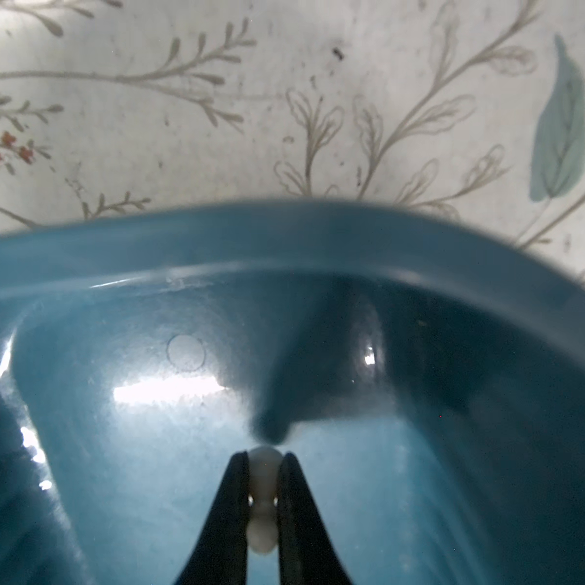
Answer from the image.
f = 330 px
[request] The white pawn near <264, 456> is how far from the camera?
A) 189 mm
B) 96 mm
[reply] B) 96 mm
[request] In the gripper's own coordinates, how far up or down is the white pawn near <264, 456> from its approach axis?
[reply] up: 3 mm
